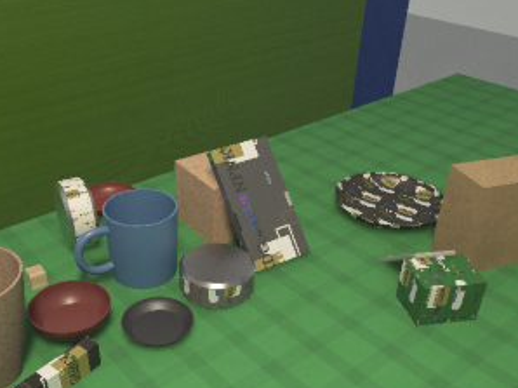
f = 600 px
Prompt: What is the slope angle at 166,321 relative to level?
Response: 1°.

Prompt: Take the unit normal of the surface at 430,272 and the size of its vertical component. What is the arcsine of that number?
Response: 90°.

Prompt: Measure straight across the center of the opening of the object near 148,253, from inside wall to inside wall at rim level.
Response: 79 mm.

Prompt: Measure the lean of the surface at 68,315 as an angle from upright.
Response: 90°.

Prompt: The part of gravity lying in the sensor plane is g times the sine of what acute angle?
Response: 61°.

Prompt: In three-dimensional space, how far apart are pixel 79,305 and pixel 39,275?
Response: 66 mm.

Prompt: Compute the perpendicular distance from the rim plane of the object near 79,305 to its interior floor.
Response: 21 mm.

